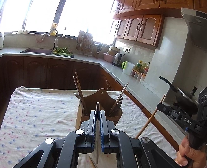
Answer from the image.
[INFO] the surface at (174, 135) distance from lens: 406 mm
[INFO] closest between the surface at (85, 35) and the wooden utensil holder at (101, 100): the wooden utensil holder at (101, 100)
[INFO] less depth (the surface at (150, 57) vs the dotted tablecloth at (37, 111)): the dotted tablecloth at (37, 111)
